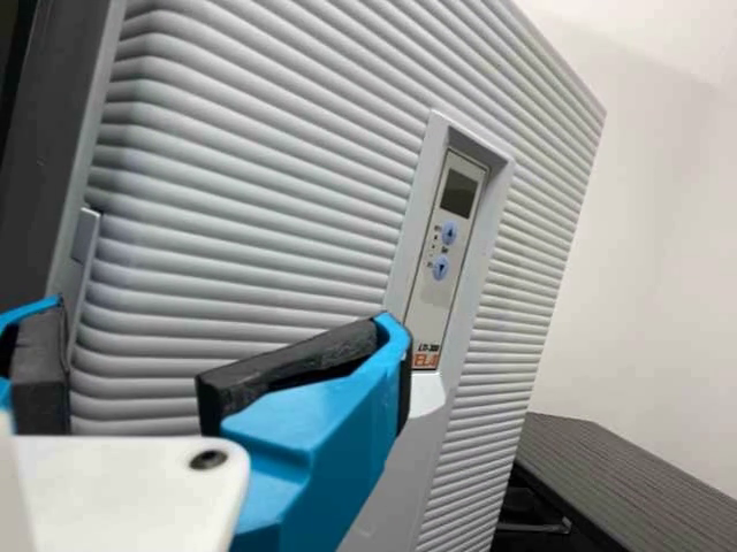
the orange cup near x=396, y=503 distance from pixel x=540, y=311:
not found
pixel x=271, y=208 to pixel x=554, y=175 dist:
20.3 centimetres
